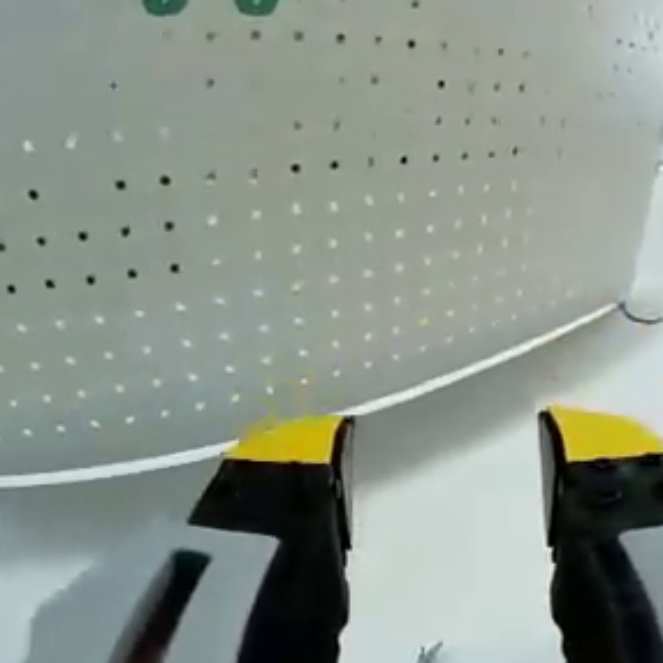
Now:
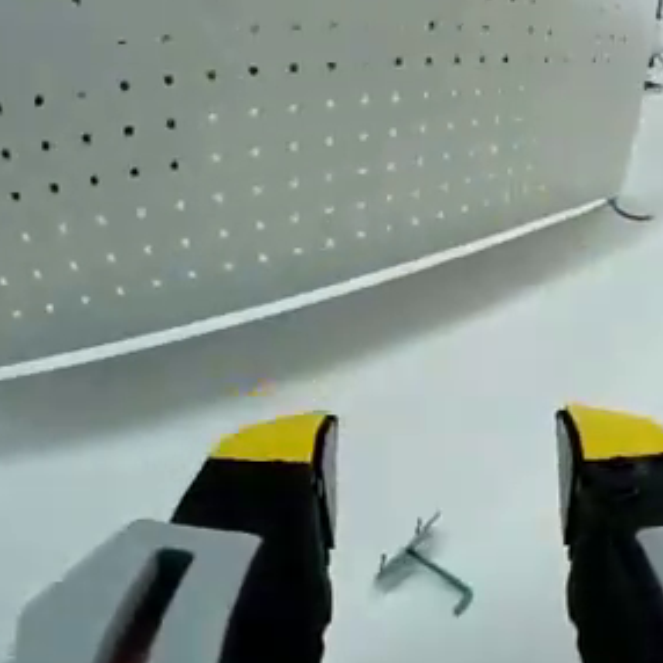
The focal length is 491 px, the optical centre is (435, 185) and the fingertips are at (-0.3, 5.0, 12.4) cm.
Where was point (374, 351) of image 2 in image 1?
[379, 484]
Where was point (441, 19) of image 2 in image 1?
[444, 148]
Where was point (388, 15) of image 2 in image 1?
[389, 146]
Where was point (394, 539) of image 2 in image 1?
out of view
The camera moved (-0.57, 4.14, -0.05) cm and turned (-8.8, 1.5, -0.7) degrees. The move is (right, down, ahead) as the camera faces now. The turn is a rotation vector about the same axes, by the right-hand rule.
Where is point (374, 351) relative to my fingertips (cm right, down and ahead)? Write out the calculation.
In image 1: (379, 484)
Lens distortion: too large to triangulate
Depth by eye ≈ 31.8 cm
Right of the camera ≈ -4.2 cm
Down from the camera ≈ 11.2 cm
From the fingertips = (right, down, depth) − fingertips = (-4.2, 11.2, 31.8) − (-0.3, 5.0, 12.4) = (-3.9, 6.2, 19.4) cm
Between the fingers? no
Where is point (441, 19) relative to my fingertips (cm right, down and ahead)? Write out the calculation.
In image 1: (444, 148)
Lens distortion: too large to triangulate
Depth by eye ≈ 33.4 cm
Right of the camera ≈ 0.4 cm
Down from the camera ≈ -11.7 cm
From the fingertips = (right, down, depth) − fingertips = (0.4, -11.7, 33.4) − (-0.3, 5.0, 12.4) = (0.7, -16.7, 21.0) cm
Between the fingers? no
